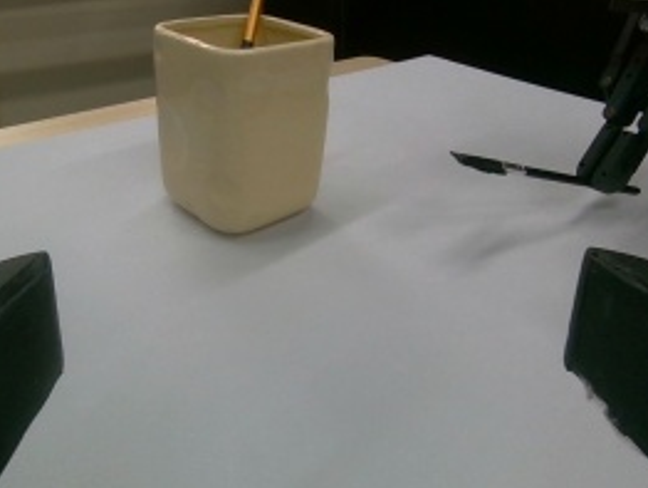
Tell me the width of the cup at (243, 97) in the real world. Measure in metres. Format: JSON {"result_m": 0.097}
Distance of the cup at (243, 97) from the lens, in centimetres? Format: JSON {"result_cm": 26.7}
